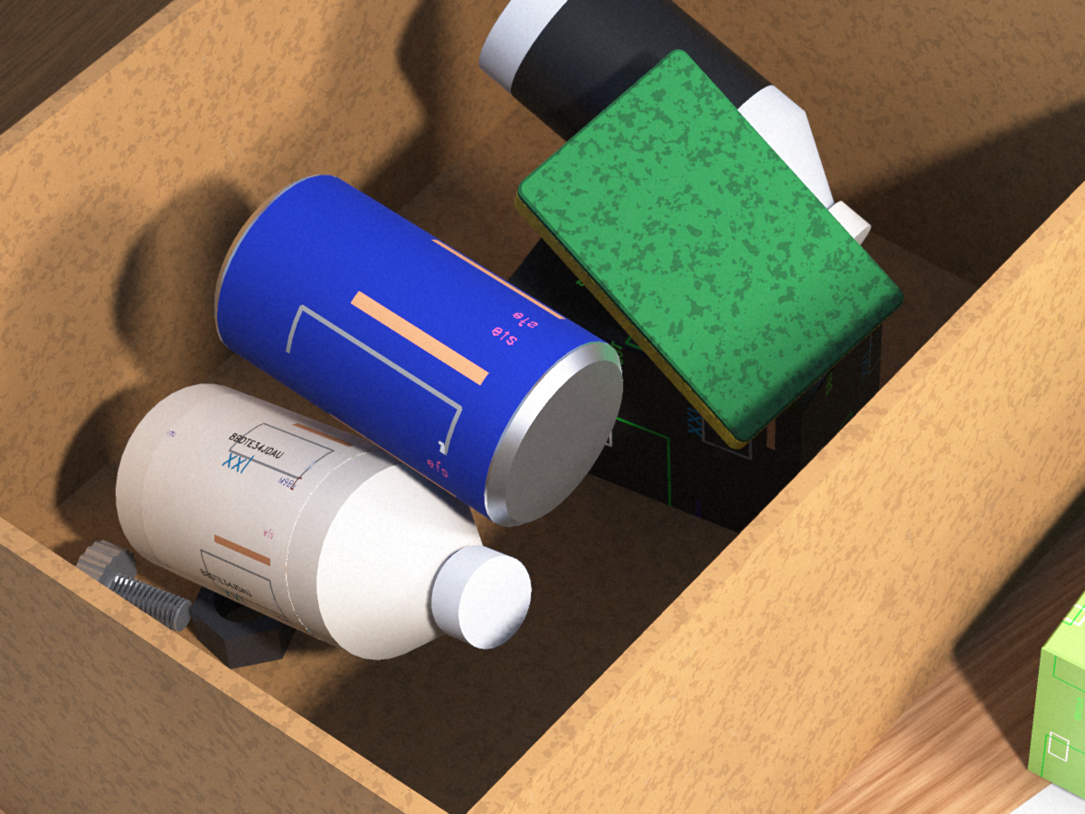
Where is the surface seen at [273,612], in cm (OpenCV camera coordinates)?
(-8.7, 6.7, 107.0)

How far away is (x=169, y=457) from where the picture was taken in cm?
109.5

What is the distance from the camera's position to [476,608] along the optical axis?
1019 millimetres

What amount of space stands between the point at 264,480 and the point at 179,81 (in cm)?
15.3

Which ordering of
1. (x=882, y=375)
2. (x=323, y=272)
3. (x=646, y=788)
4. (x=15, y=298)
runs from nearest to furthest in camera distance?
(x=646, y=788) → (x=323, y=272) → (x=15, y=298) → (x=882, y=375)

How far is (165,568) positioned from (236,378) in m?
0.121

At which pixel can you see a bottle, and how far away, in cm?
(311, 527), 104.0 cm

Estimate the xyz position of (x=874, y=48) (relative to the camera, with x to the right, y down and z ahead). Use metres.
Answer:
(0.120, -0.130, 1.192)

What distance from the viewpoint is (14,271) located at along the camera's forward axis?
1.101 meters

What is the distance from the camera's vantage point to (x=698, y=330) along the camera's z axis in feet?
3.506

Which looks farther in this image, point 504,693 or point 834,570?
point 504,693

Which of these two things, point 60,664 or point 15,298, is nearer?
point 60,664

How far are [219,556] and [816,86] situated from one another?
1.011ft

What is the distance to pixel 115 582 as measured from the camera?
1.136m

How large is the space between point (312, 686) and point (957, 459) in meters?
0.240

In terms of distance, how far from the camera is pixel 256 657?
3.713 feet

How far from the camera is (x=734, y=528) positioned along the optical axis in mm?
1162

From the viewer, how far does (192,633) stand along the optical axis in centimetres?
114.5
